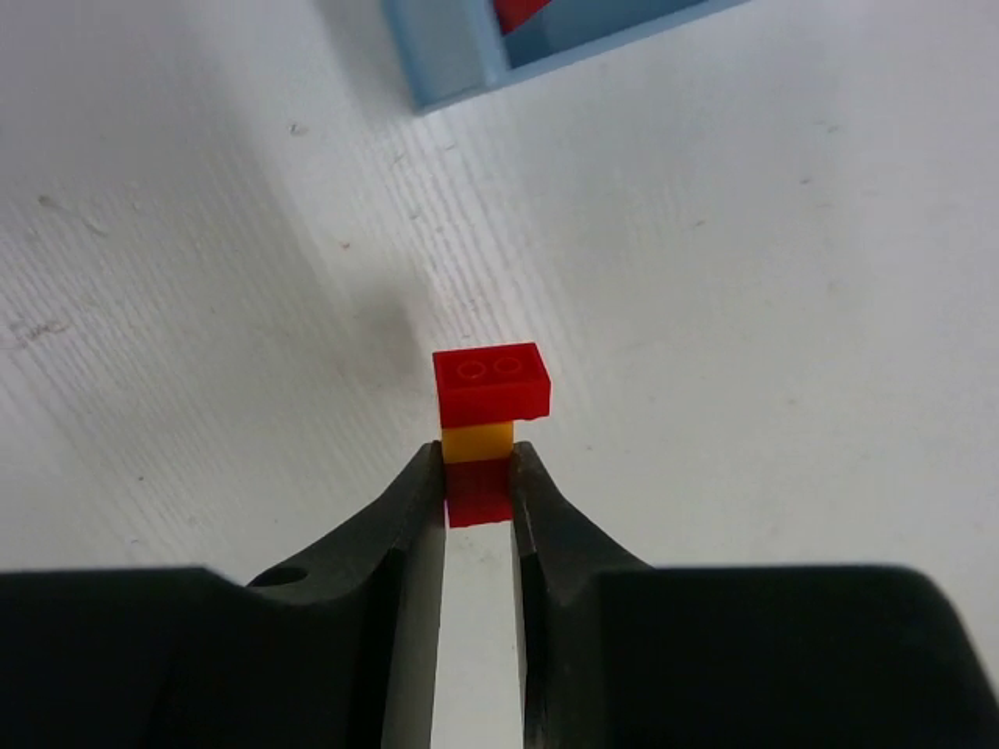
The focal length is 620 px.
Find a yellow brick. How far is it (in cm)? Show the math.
Pixel: (490, 440)
Opposite edges: (442, 447), (512, 439)
Size in pixels = √((512 - 442)² + (447 - 439)²) = 70 px
Real size ≈ 1.6 cm
Depth = focal length × real size / size in pixels = 620 × 1.6 / 70 = 14.2 cm
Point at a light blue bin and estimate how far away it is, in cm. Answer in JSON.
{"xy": [456, 53], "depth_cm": 11.8}
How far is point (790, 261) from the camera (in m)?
0.225
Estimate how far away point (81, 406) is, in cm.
17.1
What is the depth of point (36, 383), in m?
0.166
